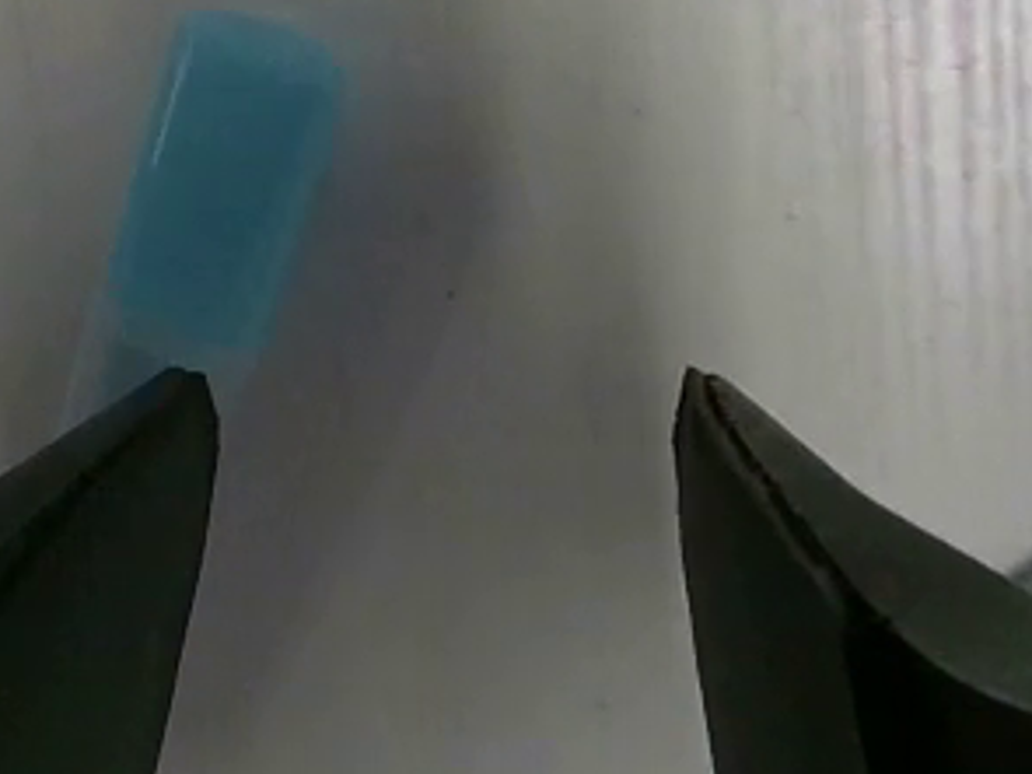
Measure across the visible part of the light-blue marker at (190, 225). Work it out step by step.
True size: about 2.5 cm
Edges: (125, 205), (292, 257)
Apparent size = sqrt((292 - 125)^2 + (257 - 205)^2) = 175 px
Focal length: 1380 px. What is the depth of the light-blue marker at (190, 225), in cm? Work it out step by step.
Depth = focal length * true size / apparent size = 1380 * 2.5 / 175 = 19.7 cm
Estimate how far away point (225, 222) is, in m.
0.186
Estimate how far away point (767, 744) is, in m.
0.103
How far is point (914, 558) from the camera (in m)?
0.095
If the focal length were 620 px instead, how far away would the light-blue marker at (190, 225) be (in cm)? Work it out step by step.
Depth = focal length * true size / apparent size = 620 * 2.5 / 175 = 8.9 cm
